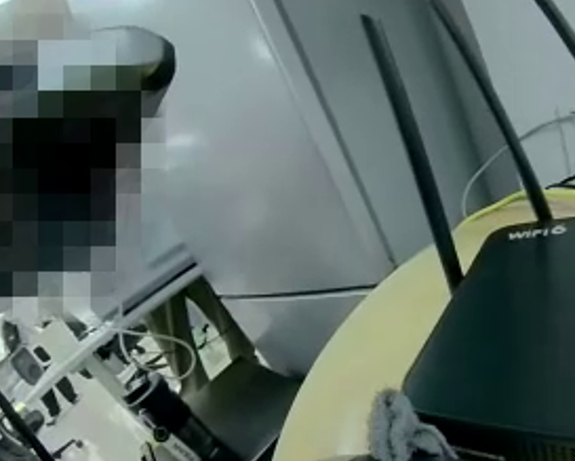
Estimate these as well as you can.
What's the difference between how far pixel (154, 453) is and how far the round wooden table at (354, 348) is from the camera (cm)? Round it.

41

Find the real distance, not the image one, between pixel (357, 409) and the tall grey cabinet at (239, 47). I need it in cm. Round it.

38

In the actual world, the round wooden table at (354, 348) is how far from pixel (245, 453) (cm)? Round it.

41

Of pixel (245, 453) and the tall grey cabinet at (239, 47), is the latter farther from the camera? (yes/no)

No.

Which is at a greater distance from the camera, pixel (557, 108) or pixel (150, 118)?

pixel (557, 108)

